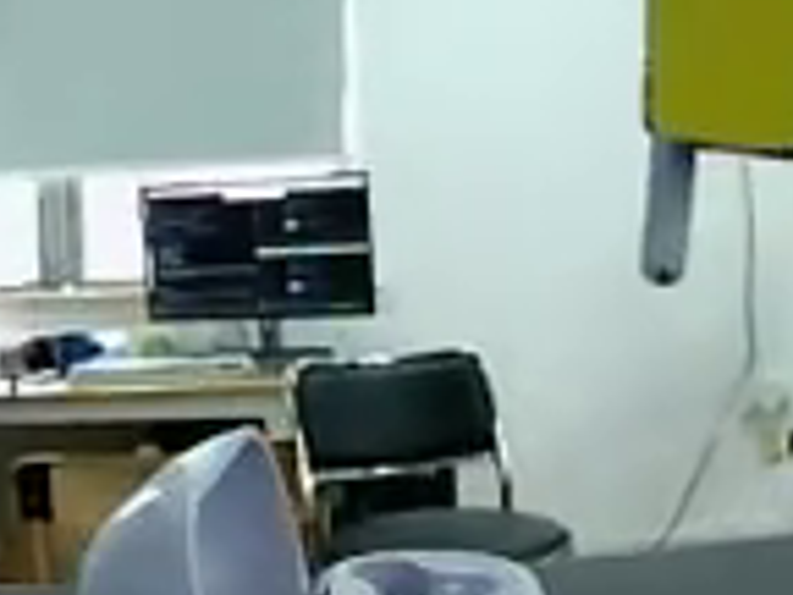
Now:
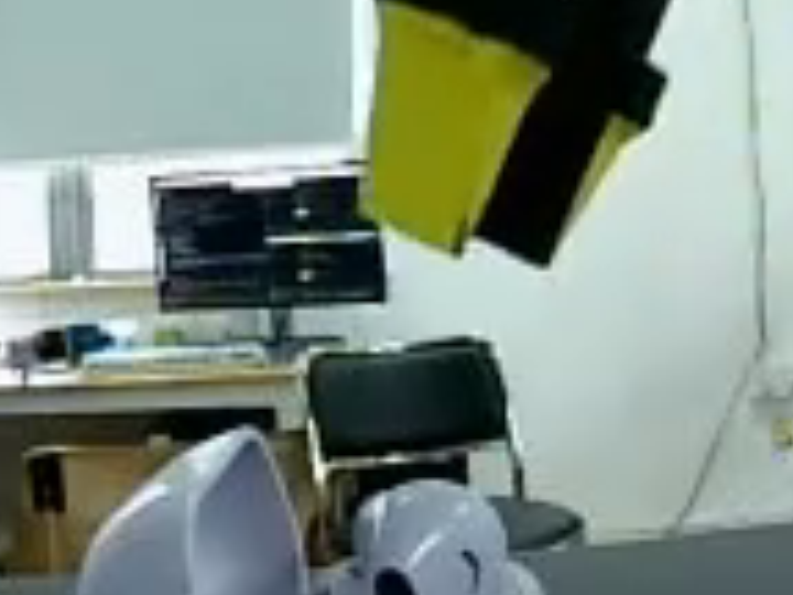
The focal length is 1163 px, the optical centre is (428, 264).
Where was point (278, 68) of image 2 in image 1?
[267, 83]
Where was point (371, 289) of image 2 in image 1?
[360, 301]
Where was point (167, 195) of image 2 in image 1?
[158, 206]
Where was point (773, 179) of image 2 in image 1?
[764, 194]
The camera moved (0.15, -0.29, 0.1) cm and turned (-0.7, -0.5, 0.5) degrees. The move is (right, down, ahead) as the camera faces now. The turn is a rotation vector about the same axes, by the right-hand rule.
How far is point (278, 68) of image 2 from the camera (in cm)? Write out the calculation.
Same point in image 1: (267, 83)
Lens distortion: small
Corrected for the turn = (267, 83) rotated by (0.7, 0.5, -0.5) degrees = (275, 70)
Parallax in x = 275 - 278 = -3 px, too small to triangulate
Depth by eye ≈ 292.6 cm
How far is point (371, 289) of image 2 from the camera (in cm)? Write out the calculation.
Same point in image 1: (360, 301)
Lens distortion: small
Corrected for the turn = (360, 301) rotated by (0.7, 0.5, -0.5) degrees = (370, 287)
Parallax in y = 287 - 289 = -2 px, too small to triangulate
Depth by eye ≈ 269.5 cm
